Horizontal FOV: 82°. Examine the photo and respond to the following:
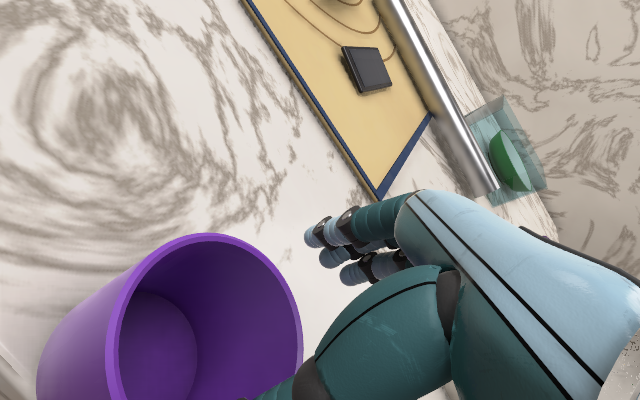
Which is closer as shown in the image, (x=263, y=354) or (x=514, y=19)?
(x=263, y=354)

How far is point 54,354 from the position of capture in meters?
0.16

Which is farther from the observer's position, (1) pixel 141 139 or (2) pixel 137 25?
(2) pixel 137 25

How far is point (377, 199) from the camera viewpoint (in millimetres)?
475

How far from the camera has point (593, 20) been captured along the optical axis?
1272 millimetres

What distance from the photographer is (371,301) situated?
0.268 ft

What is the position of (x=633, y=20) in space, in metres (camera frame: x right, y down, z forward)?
(1.055, -0.604, 1.231)

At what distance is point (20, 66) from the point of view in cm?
22.4

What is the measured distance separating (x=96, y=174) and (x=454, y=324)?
237mm

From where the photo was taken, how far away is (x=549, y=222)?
154.0 centimetres

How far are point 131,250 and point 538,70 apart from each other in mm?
1602

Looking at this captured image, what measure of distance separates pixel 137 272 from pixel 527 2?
1.62m

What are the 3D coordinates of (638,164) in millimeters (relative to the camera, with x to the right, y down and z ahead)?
(1225, -137, 1407)

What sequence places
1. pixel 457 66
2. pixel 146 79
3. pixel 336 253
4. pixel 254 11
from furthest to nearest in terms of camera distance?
pixel 457 66 → pixel 254 11 → pixel 146 79 → pixel 336 253

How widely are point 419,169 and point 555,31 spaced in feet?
3.62

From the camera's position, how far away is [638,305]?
0.06m

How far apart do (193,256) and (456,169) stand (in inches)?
29.75

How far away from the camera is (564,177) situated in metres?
1.53

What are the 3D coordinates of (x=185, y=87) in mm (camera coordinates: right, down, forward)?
(-117, -98, 317)

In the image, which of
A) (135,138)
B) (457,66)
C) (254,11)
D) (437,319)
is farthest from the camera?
(457,66)

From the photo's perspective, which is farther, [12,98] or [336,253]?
[12,98]

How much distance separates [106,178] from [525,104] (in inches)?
63.37

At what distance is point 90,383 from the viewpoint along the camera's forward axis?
12.4 cm
